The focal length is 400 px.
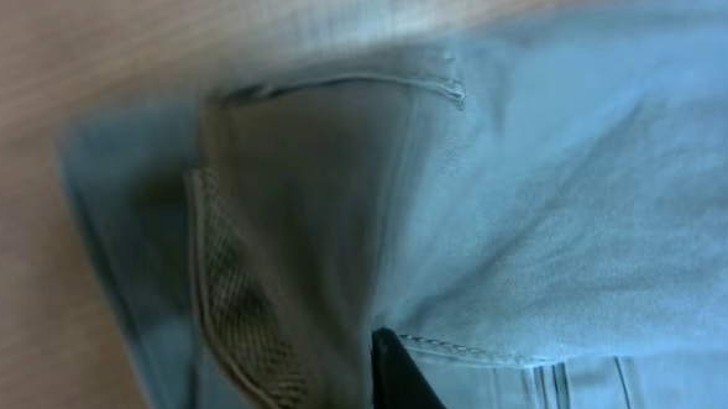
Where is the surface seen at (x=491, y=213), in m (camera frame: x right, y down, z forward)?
(0.043, 0.003, 0.137)

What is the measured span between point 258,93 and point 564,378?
0.144 meters

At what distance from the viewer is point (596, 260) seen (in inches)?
5.49

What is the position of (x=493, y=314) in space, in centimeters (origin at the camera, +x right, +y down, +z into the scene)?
(4.5, 3.8, 13.8)

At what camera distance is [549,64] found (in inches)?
5.04

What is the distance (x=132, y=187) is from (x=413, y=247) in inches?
3.52

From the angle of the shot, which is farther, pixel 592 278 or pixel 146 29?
pixel 592 278

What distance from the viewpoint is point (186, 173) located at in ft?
0.395

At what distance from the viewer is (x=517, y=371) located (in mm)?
142

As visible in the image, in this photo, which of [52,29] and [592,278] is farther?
[592,278]

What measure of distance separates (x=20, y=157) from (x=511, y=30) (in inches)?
5.90

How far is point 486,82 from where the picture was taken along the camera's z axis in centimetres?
12.8

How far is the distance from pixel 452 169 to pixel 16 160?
13.0cm

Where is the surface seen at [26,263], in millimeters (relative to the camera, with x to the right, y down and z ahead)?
(-100, 18, 116)

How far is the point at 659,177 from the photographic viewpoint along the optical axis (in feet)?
0.451

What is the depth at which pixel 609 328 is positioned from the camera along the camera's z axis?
14.3 cm

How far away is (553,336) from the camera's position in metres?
0.141

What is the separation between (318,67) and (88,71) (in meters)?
0.065

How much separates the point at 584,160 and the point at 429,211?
5.6 cm

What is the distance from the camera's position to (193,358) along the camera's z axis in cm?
12.8
